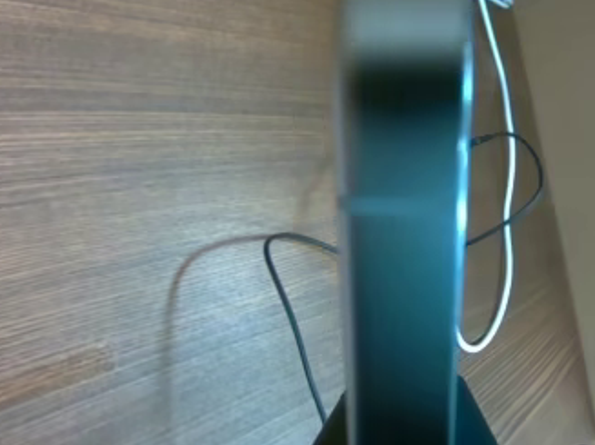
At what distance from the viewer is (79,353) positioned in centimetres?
36.9

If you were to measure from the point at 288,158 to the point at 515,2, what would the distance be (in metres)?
0.603

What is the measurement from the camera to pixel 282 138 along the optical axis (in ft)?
1.655

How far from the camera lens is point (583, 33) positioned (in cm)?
82.3

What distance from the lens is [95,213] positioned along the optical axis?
38.6 centimetres

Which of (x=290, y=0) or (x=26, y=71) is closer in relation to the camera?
(x=26, y=71)

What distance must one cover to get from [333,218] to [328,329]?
9.7 cm

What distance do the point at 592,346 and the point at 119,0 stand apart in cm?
83.4

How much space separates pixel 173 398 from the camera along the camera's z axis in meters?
0.405

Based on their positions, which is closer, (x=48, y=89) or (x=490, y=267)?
(x=48, y=89)

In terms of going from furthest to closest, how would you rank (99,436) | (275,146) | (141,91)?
1. (275,146)
2. (141,91)
3. (99,436)

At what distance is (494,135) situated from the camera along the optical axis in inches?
30.82

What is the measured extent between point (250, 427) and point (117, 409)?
102 millimetres

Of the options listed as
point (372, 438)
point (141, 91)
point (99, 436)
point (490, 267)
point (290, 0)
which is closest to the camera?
point (372, 438)

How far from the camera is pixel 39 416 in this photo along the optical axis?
0.350m

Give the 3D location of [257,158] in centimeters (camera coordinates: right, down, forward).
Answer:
(-2.9, -5.1, 48.2)

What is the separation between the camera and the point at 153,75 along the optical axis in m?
0.428

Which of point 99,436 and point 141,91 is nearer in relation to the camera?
point 99,436

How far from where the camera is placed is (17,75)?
367mm

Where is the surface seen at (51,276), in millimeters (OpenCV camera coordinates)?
(-135, 30, 365)

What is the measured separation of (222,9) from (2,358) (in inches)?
11.43

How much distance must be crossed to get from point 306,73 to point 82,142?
220mm

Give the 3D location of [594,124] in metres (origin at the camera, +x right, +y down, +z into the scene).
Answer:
(0.452, -0.150, 0.833)
